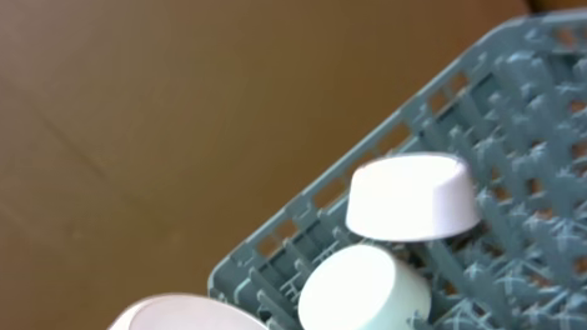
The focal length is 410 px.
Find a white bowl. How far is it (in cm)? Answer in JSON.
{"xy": [412, 204], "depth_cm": 32.8}
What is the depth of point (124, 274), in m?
0.669
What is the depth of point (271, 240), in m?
0.533
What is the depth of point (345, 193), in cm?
52.4
